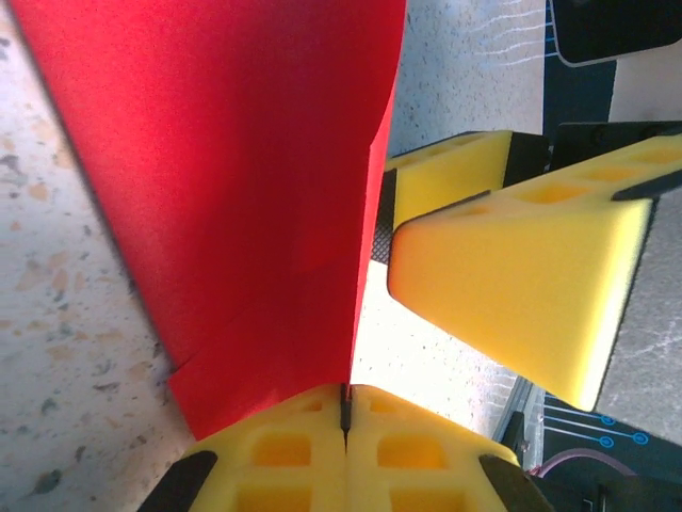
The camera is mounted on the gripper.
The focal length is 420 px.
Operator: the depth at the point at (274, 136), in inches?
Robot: About 3.7 in
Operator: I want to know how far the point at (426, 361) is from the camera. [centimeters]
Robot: About 20.5 cm
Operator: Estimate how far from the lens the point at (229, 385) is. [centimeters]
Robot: About 9.4 cm
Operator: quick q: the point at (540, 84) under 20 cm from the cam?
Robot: Nope
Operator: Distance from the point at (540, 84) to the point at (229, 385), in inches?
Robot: About 19.6 in
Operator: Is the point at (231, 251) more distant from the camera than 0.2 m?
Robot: Nope
